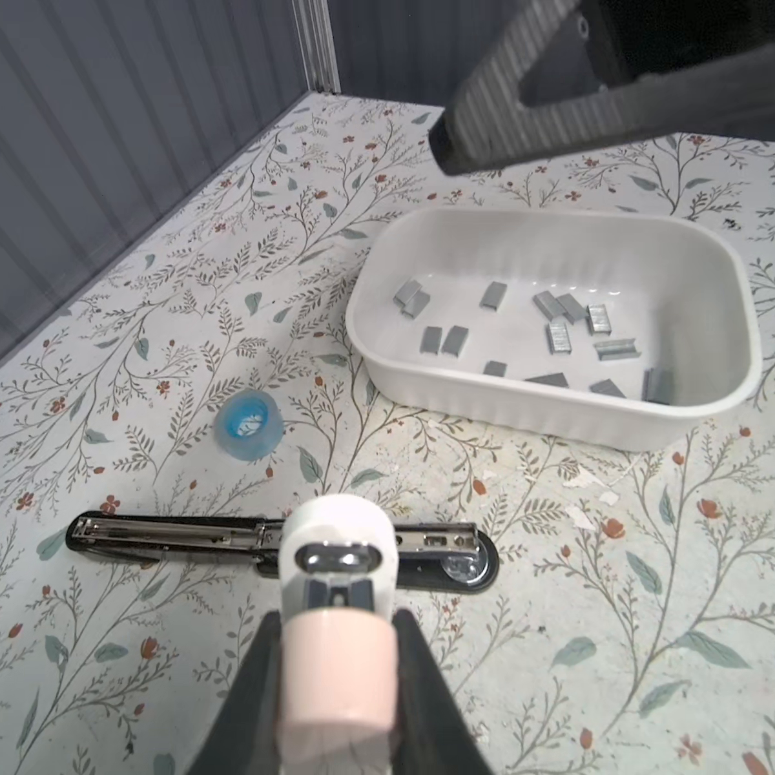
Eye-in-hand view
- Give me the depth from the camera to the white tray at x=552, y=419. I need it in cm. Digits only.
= 28.2
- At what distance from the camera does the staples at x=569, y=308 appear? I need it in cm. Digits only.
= 35.7
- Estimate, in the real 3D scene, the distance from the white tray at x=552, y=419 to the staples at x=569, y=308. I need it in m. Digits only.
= 0.122
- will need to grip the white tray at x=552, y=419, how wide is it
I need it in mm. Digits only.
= 166
